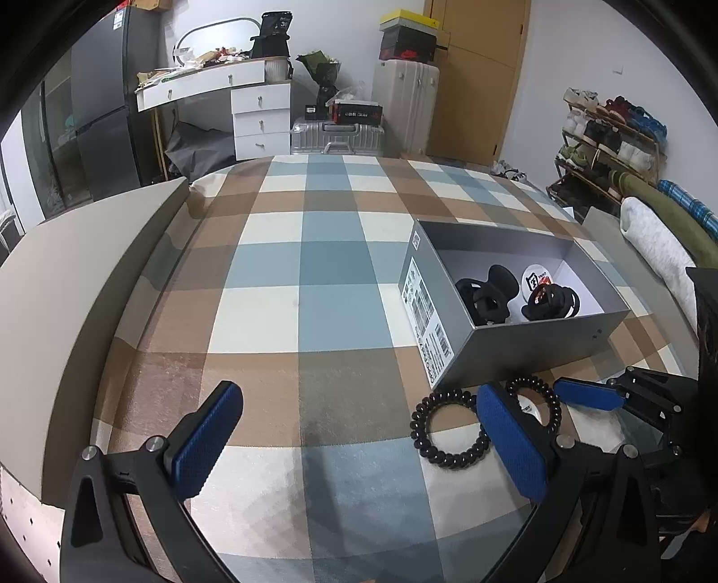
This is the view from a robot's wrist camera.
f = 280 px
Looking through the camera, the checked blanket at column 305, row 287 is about 22cm away.
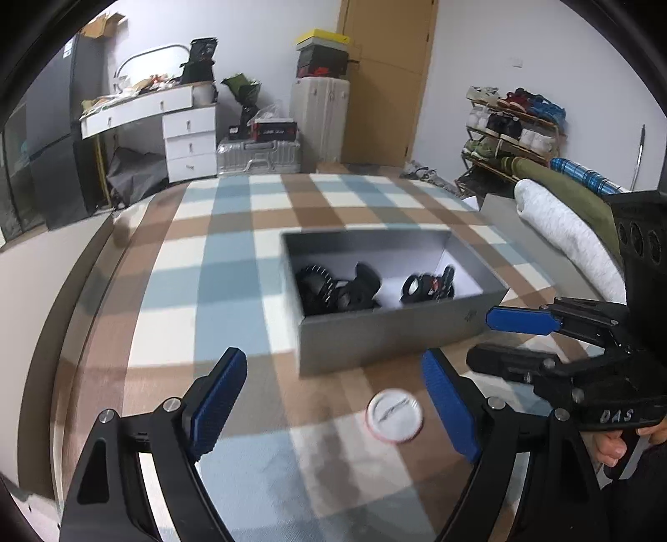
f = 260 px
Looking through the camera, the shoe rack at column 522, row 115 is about 90cm away.
